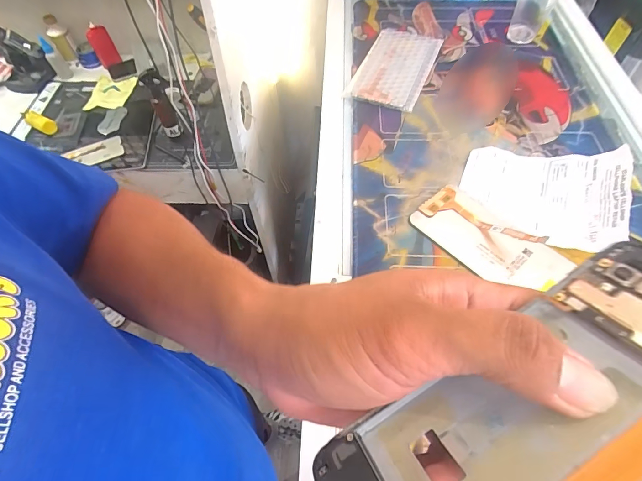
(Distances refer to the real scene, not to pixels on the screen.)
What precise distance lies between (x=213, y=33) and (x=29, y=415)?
0.614m

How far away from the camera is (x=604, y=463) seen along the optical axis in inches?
4.02

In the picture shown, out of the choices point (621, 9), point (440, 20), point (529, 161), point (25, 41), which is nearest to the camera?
point (529, 161)

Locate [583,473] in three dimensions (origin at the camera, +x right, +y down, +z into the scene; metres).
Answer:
(0.076, 0.067, 0.102)

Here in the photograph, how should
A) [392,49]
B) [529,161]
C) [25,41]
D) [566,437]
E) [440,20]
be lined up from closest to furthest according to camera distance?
[566,437] → [529,161] → [392,49] → [440,20] → [25,41]

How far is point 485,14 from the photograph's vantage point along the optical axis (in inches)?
21.83

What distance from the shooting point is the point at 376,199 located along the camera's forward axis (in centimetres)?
37.1

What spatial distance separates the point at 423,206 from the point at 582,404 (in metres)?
0.267

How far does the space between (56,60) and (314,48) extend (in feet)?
2.375

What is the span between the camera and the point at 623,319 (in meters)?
0.125

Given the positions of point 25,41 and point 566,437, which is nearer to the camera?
point 566,437

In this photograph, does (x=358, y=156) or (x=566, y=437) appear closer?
(x=566, y=437)

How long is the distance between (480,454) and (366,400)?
0.128 ft

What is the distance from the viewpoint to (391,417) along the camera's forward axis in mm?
131

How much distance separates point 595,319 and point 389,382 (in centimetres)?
8.0

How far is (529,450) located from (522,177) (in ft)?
1.085

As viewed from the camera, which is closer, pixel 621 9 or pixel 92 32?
pixel 621 9

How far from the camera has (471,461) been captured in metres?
0.114

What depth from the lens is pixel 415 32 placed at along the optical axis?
1.735 ft

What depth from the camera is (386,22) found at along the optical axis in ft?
1.803

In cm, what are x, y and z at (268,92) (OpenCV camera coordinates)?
(-16.8, -47.1, 112.9)

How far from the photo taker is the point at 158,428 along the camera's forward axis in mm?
196

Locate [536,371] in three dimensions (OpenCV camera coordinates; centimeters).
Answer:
(6.1, 3.7, 10.0)
